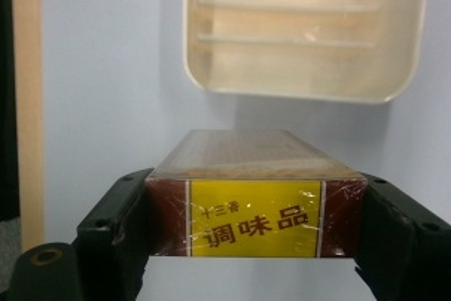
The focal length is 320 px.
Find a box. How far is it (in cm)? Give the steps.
Location: (255, 197)
Opposite edges: (148, 194), (362, 194)
Apparent size = 362 − 148 = 214 px
Real size ≈ 5.6 cm
Distance = focal length × real size ÷ apparent size = 320 × 5.6 ÷ 214 = 8.4 cm
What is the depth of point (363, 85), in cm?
23.7
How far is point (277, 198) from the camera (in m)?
0.083
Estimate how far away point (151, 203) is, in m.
0.086
